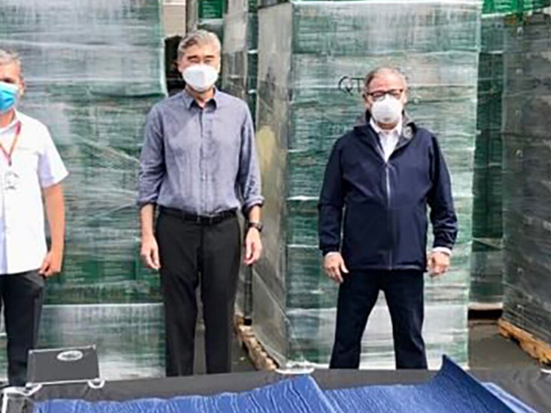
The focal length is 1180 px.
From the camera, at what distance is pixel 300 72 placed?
6.27 metres

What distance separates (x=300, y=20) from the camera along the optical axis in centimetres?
623

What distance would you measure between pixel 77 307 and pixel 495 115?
350cm

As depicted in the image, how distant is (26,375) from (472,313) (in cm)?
413

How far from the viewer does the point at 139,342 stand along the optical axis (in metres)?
6.64

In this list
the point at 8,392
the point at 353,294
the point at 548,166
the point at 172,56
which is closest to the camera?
the point at 8,392

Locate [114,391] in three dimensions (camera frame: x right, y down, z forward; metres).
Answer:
(-0.66, 0.76, 4.77)

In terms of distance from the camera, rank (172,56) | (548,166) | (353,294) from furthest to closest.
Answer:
(172,56) → (548,166) → (353,294)

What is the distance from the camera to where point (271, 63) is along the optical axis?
22.5ft

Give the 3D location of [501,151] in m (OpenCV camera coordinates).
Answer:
(1.61, -0.39, 8.49)

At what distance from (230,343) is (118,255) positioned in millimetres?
1044

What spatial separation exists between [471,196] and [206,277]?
1.74 metres

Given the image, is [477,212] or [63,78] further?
[477,212]

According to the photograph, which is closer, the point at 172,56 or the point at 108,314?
the point at 108,314

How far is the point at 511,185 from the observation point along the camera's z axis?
801cm

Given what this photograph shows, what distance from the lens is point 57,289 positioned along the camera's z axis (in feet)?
21.4

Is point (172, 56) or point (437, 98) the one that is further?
point (172, 56)

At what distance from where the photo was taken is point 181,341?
5.75m

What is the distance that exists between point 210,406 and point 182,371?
126 cm

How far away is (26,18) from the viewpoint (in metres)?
6.31

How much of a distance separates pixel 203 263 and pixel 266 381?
0.92 meters

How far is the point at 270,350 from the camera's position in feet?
23.1

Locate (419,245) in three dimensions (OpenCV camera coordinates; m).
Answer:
(0.68, 0.19, 5.60)
